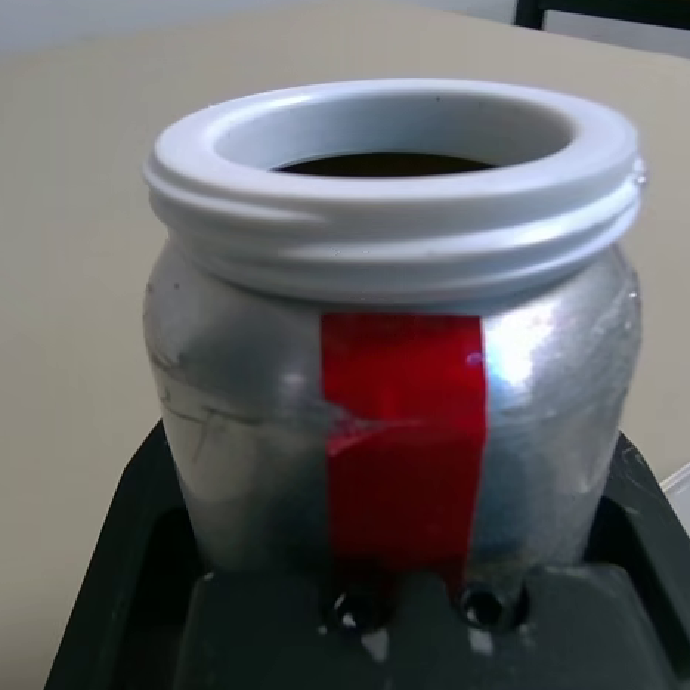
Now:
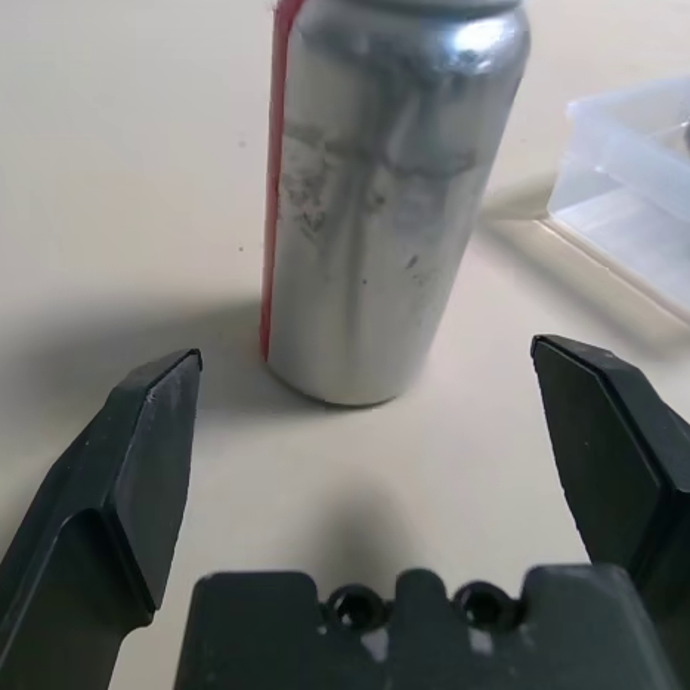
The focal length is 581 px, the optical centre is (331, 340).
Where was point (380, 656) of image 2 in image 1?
on the gripper
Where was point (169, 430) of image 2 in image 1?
on the gripper
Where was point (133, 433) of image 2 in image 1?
on the gripper
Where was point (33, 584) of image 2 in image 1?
on the gripper
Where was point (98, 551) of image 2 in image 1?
on the gripper
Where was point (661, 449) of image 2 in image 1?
on the gripper
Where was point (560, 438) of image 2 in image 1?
on the gripper
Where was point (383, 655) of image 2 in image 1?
on the gripper
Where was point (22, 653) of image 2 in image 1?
on the gripper
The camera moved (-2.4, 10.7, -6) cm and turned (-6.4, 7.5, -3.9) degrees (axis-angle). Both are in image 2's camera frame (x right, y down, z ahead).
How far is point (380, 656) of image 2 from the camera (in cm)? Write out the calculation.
Match in image 1: it moves with the camera, so can't triangulate
Depth by eye ≈ 5.5 cm
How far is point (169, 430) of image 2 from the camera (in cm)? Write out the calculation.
Match in image 1: it moves with the camera, so can't triangulate
Depth by eye ≈ 10.3 cm
